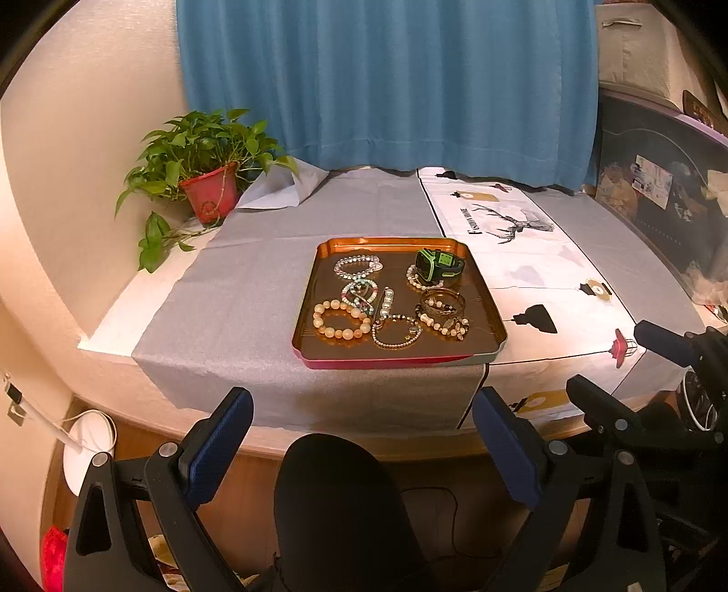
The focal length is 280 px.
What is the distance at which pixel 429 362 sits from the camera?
0.290 metres

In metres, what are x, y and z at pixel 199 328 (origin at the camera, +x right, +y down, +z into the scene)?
(-0.237, 0.028, 0.359)

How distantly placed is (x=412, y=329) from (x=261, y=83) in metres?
0.774

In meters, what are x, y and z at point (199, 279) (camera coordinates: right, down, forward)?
(-0.298, -0.055, 0.450)

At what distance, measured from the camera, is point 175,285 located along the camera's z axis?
0.447 metres

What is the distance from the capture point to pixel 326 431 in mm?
399

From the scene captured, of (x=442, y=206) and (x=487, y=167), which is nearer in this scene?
(x=442, y=206)

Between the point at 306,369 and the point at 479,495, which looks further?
the point at 479,495

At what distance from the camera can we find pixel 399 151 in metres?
0.698

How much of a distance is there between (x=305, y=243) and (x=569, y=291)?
475 millimetres

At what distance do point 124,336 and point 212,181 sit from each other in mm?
384

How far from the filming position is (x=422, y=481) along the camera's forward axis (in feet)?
2.077

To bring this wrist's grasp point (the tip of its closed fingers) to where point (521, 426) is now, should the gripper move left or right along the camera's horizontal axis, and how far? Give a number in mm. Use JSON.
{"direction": "right", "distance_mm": 54}

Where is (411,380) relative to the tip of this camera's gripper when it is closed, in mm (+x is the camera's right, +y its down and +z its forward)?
(54, 42, 166)

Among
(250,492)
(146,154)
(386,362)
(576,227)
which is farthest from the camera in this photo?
(250,492)

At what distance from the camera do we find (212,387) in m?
0.339

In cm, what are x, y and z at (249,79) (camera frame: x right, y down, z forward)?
(-31.6, -64.3, 54.1)

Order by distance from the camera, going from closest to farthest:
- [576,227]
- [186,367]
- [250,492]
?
[186,367], [576,227], [250,492]

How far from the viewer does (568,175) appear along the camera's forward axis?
656mm

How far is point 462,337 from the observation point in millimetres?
319

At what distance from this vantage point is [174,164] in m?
0.395

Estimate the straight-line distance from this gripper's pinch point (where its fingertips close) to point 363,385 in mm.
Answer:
182

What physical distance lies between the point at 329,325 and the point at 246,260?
0.786 feet

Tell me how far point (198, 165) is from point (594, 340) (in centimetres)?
83.8

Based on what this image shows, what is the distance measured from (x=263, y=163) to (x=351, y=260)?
34.3cm

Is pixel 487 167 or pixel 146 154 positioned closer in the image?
pixel 146 154

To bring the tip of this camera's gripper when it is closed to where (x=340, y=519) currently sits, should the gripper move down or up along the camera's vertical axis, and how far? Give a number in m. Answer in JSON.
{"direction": "down", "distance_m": 0.141}
